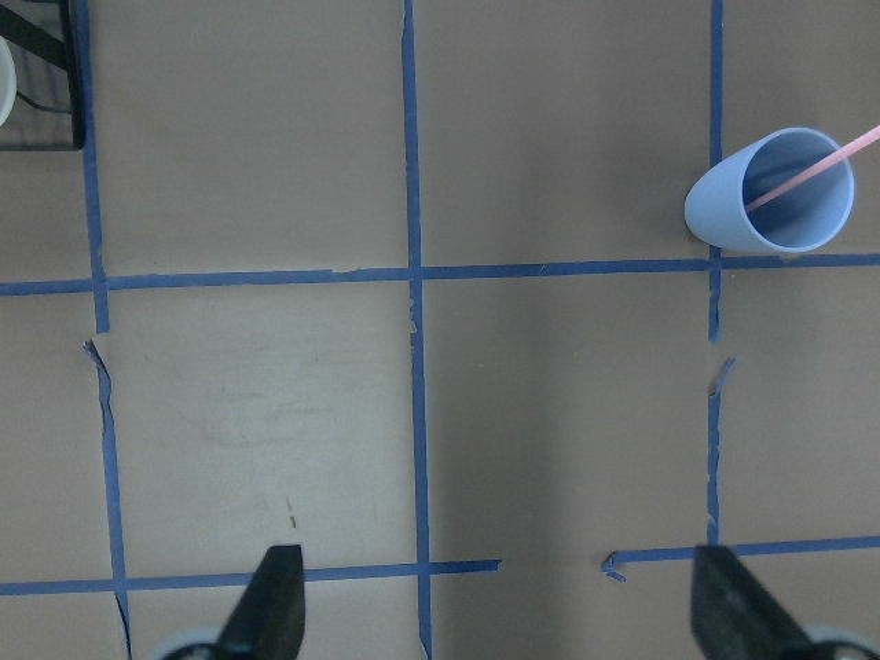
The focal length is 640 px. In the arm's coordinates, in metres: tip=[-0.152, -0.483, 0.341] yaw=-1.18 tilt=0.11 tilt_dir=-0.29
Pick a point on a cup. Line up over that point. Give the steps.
Cup: pixel (795, 223)
Where the gripper would land: (434, 391)
Gap right in the image ≈ 0.257 m
Gap up in the image ≈ 0.121 m
Image right, in the arm's axes = (cos(yaw), sin(yaw)) = (cos(-1.18), sin(-1.18)) = (0.381, -0.925)
Image up, in the arm's axes = (-sin(yaw), cos(yaw)) = (0.925, 0.381)
Move = gap right × image right + gap up × image up = 0.257 × (0.381, -0.925) + 0.121 × (0.925, 0.381) = (0.210, -0.192) m
New position = tip + move = (-0.152, -0.483) + (0.210, -0.192) = (0.058, -0.675) m
Length of the move = √(0.210² + (-0.192)²) = 0.285 m
Lined up to begin with (within 0.02 m)? 0.285 ≥ 0.02, so no
